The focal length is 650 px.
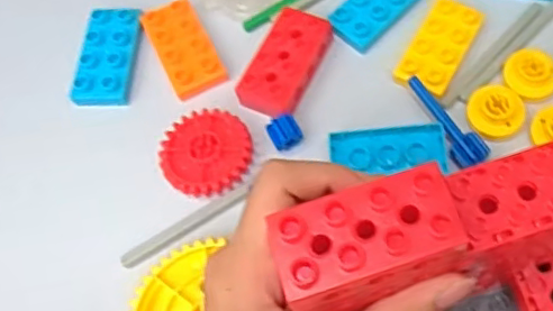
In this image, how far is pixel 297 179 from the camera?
245mm

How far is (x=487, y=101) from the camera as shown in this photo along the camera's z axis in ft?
1.146

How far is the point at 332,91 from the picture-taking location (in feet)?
1.275

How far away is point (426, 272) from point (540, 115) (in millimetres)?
153

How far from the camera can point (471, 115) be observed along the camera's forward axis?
35.6cm

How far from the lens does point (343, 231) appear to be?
22.3cm

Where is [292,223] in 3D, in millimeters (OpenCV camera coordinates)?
(7, 23, 225)

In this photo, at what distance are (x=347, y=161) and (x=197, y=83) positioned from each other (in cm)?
10.4

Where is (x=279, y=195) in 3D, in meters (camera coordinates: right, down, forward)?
(0.002, 0.014, 0.242)

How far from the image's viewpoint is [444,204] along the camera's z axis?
0.221 m

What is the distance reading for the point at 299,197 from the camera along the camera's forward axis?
0.246 meters

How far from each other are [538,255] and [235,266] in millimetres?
149

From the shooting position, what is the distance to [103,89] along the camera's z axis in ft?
1.305

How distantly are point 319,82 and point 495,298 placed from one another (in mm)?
161

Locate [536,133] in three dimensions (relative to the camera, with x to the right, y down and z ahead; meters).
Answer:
(0.144, -0.012, 0.345)

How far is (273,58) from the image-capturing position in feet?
1.238
